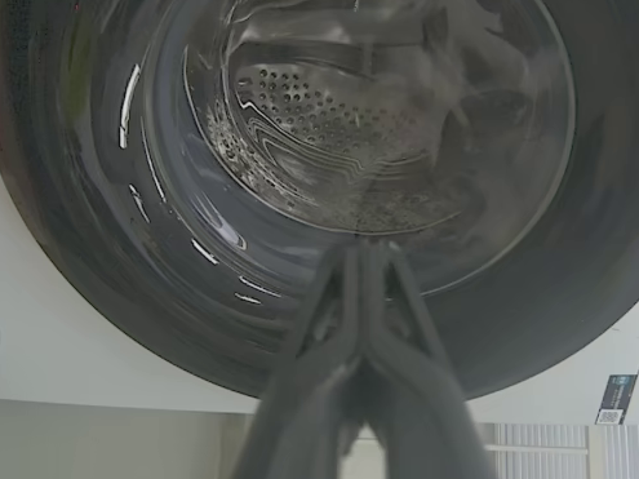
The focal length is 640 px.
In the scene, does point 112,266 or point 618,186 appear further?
point 112,266

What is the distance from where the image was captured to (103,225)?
49.5 cm

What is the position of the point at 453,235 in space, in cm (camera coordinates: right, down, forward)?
(11.0, -0.3, 51.4)

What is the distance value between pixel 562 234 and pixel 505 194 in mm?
54

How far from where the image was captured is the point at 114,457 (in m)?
1.158

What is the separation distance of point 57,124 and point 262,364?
9.61 inches

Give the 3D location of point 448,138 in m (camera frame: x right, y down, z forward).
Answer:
(0.101, -0.079, 0.489)

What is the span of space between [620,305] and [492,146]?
0.501ft

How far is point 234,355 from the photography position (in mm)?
542

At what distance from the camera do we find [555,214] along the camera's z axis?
45.6 cm

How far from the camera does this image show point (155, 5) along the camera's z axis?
435 millimetres

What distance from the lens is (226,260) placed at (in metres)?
0.537

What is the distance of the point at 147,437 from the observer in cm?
129.2

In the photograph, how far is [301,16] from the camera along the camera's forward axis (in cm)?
46.5

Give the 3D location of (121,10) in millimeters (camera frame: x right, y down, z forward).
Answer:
(-129, -149, 420)

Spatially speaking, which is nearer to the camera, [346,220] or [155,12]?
[155,12]

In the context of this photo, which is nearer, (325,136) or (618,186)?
(618,186)

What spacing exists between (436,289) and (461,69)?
17.7 cm

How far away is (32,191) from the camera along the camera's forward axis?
477mm

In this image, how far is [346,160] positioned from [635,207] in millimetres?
227

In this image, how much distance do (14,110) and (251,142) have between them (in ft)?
0.568
